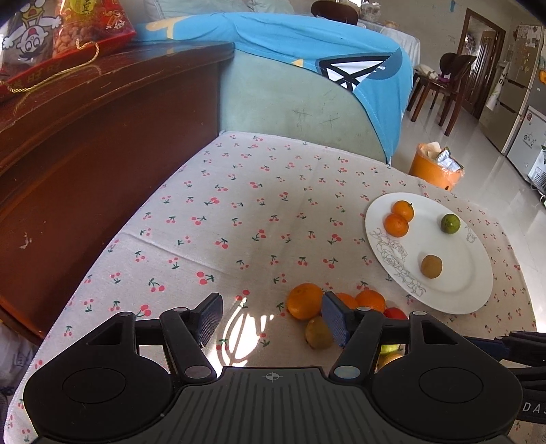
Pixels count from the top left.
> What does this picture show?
A black gripper reaches over small toy-like fruits on a table with a speckled white covering, near a white bowl holding a few more of them, with a sofa and a blue cloth behind.
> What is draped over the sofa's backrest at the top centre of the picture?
It is a bright blue cloth with a black and white design on it.
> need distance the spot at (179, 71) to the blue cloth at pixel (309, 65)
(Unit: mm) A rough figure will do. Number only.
199
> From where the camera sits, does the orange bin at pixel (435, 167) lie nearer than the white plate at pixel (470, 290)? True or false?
False
